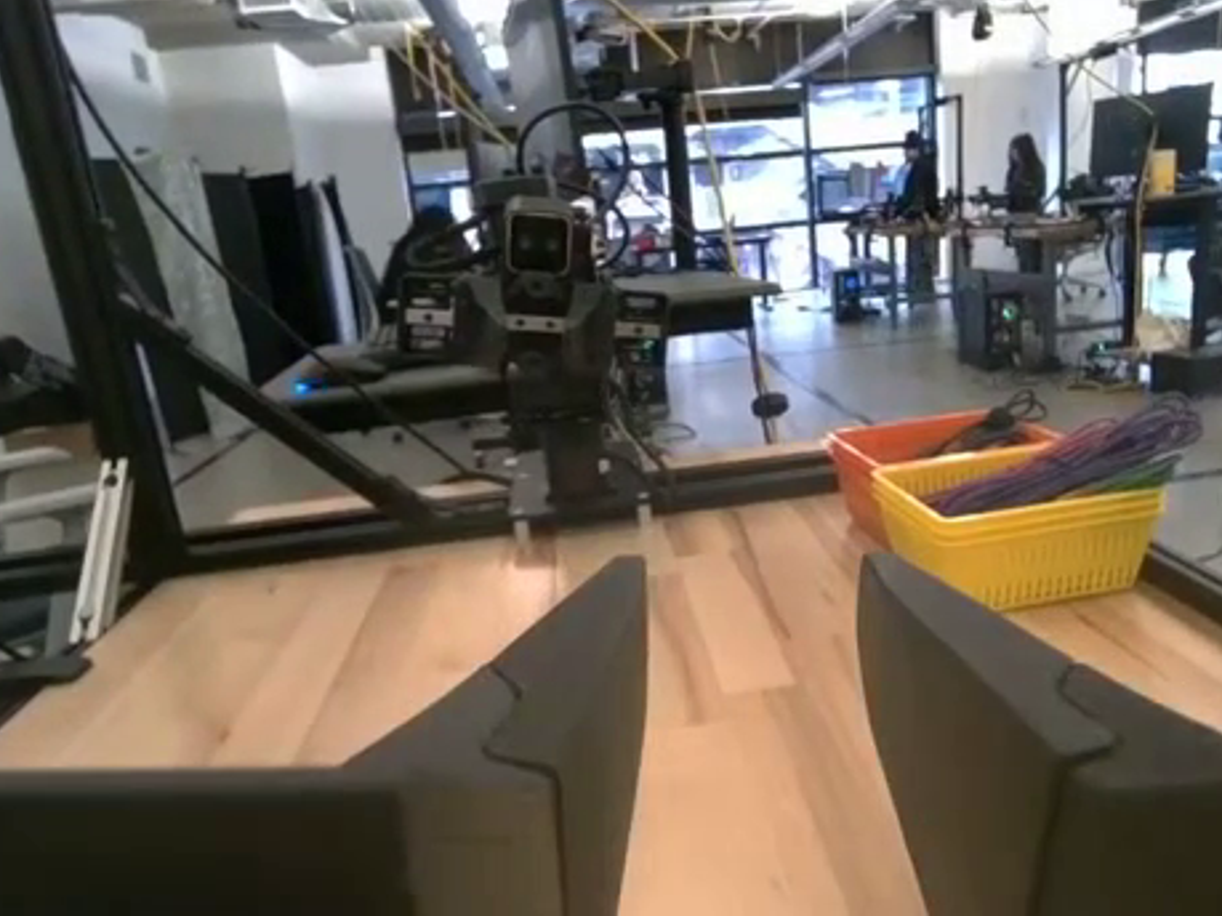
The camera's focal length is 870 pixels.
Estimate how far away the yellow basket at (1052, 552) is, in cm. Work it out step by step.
Actual size ~ 16.4 cm
Edge pixels: (893, 543), (1163, 510)
Apparent size = sqrt((1163 - 893)**2 + (543 - 510)**2) = 272 px
Depth = focal length * actual size / apparent size = 870 * 16.4 / 272 = 52.5 cm
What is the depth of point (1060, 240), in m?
4.688
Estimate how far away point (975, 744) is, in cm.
7.4
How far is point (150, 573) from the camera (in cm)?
72.1
